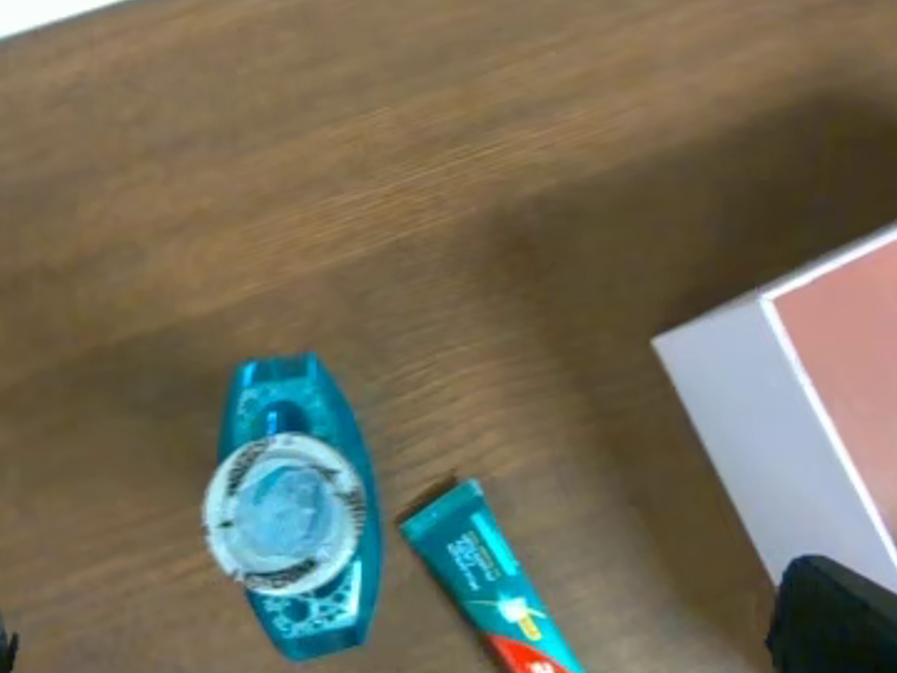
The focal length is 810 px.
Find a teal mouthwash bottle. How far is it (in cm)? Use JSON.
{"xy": [292, 502], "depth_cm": 15.8}
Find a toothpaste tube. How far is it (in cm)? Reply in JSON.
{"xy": [454, 537], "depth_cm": 32.0}
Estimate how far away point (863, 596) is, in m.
0.08
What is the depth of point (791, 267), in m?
0.36
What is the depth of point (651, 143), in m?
0.36
